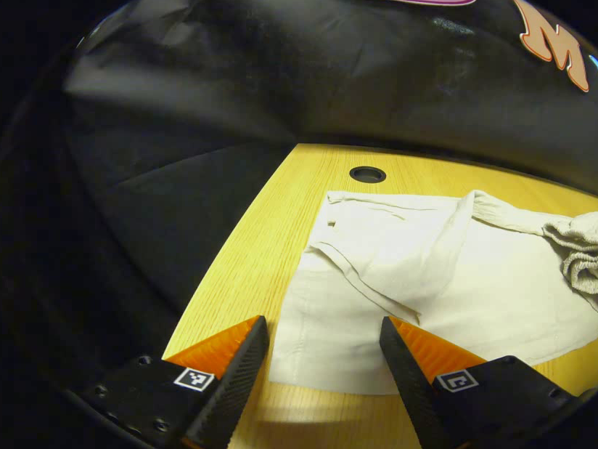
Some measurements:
What is the depth separation between the wooden table located at (241, 267) and pixel (154, 195), the farther of the two? (in millimeters) Tell me briefly. Close to 190mm.
Tell me the distance between pixel (266, 209) and pixel (336, 301). (in millimeters) Tell me briefly. Best guess: 155mm.
I'd like the distance from the camera to the trousers located at (443, 281). (in millimeters) Tell me briefly. I'd estimate 155mm.
How far off is pixel (453, 174) from whoever took this picture? (in millimeters) Tell me briefly. 312mm or so.
